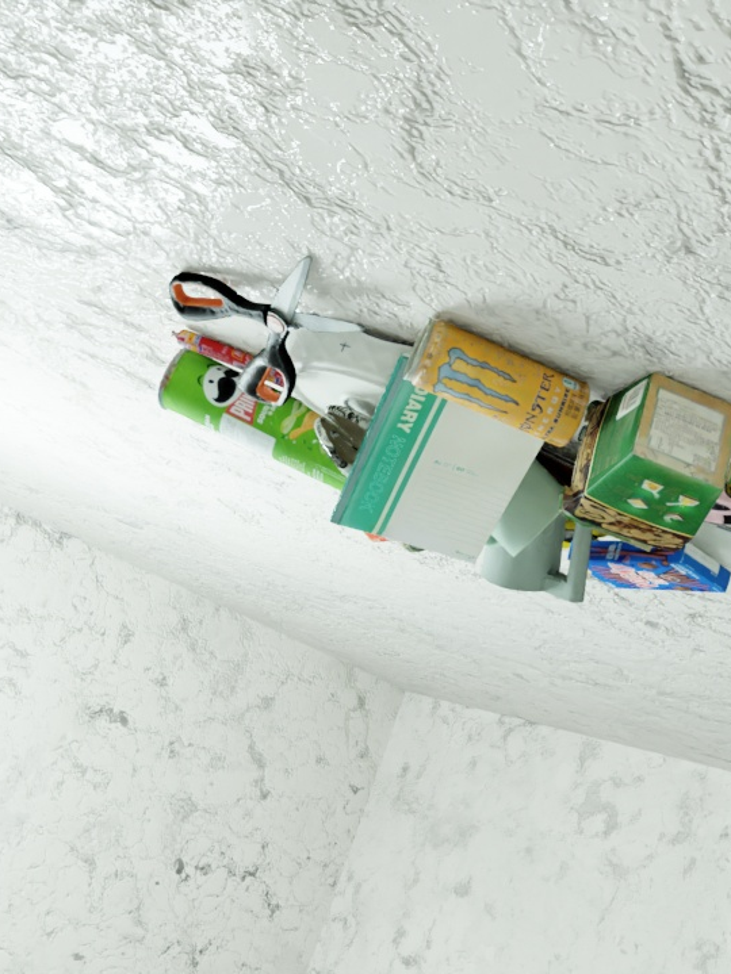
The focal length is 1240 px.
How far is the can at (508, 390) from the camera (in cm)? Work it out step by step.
Opposite edges: (414, 348), (582, 423)
Real span across the view ≈ 15.0 cm
Span in the image = √((582 - 414)² + (423 - 348)²) = 184 px
Distance = focal length · real span / span in the image = 1240 · 15.0 / 184 = 101.1 cm
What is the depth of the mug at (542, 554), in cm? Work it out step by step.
Opposite edges: (478, 560), (588, 559)
Real span across the view ≈ 11.4 cm
Span in the image = √((588 - 478)² + (560 - 559)²) = 110 px
Distance = focal length · real span / span in the image = 1240 · 11.4 / 110 = 128.5 cm
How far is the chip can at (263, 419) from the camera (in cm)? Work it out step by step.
Opposite edges: (159, 389), (345, 477)
Real span across the view ≈ 21.1 cm
Span in the image = √((345 - 159)² + (477 - 389)²) = 206 px
Distance = focal length · real span / span in the image = 1240 · 21.1 / 206 = 127.0 cm
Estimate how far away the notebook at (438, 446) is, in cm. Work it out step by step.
Opposite edges: (408, 358), (334, 523)
Real span across the view ≈ 16.4 cm
Span in the image = √((408 - 334)² + (523 - 358)²) = 181 px
Distance = focal length · real span / span in the image = 1240 · 16.4 / 181 = 112.4 cm
